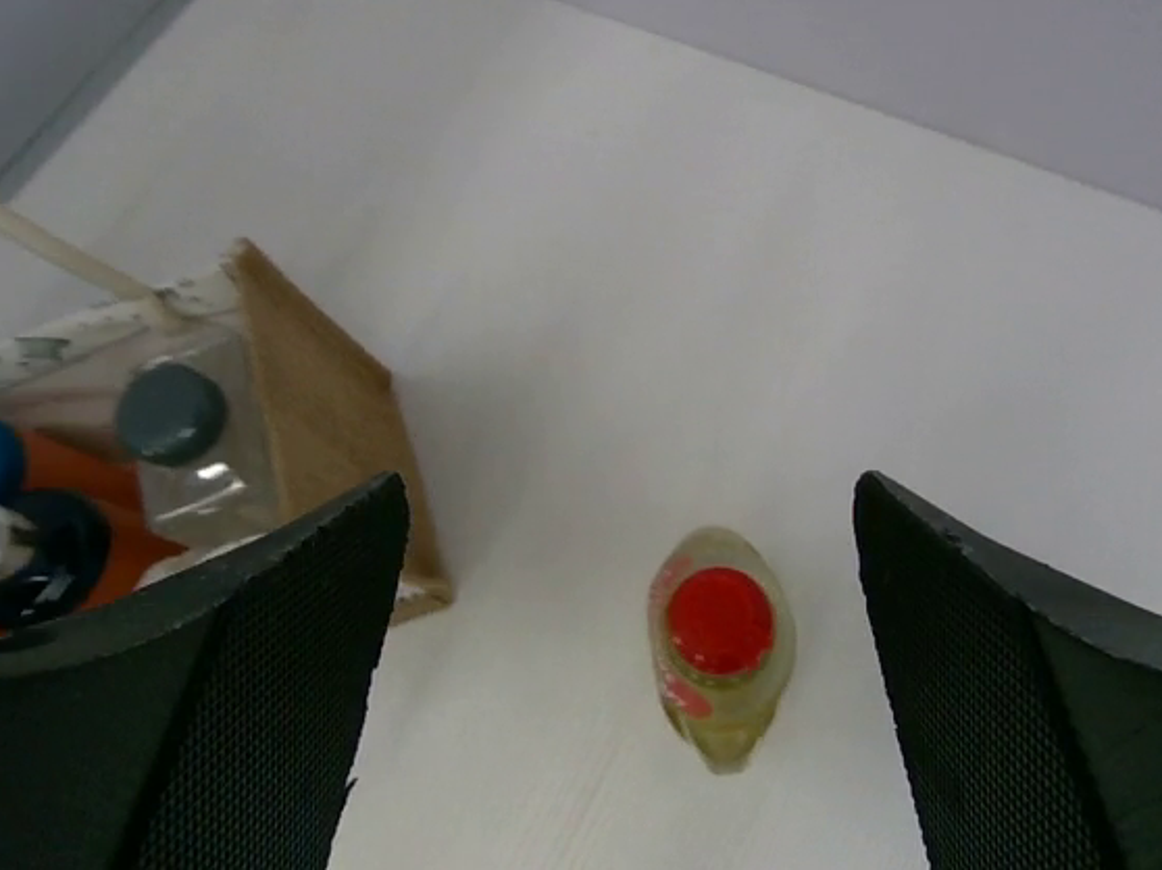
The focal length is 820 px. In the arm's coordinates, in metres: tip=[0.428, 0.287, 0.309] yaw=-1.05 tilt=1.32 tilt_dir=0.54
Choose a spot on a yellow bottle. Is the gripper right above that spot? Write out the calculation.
Yellow bottle: pixel (719, 619)
Where the gripper would land: (659, 608)
Gap right in the picture ≈ 0.018 m
Gap up in the picture ≈ -0.009 m
Picture right, in the arm's axes = (cos(yaw), sin(yaw)) = (cos(-1.05), sin(-1.05)) = (0.498, -0.867)
Picture up, in the arm's axes = (-sin(yaw), cos(yaw)) = (0.867, 0.498)
Move = gap right · picture right + gap up · picture up = 0.018 · (0.498, -0.867) + (-0.009) · (0.867, 0.498) = (0.001, -0.020) m
Target = tip + move = (0.428, 0.287) + (0.001, -0.020) = (0.429, 0.267) m
Length of the move = √(0.001² + (-0.020)²) = 0.02002 m
Lined up (within 0.02 m)? 0.02002 ≥ 0.02, so no
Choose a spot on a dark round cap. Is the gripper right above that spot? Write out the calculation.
Dark round cap: pixel (173, 406)
Where the gripper would land: (659, 608)
Gap right in the picture ≈ -0.169 m
Gap up in the picture ≈ 0.067 m
Picture right, in the arm's axes = (cos(yaw), sin(yaw)) = (cos(-1.05), sin(-1.05)) = (0.498, -0.867)
Picture up, in the arm's axes = (-sin(yaw), cos(yaw)) = (0.867, 0.498)
Move = gap right · picture right + gap up · picture up = -0.169 · (0.498, -0.867) + 0.067 · (0.867, 0.498) = (-0.026, 0.180) m
Target = tip + move = (0.428, 0.287) + (-0.026, 0.180) = (0.402, 0.467) m
Length of the move = √((-0.026)² + 0.180²) = 0.182 m
Lined up (within 0.02 m)? 0.182 ≥ 0.02, so no
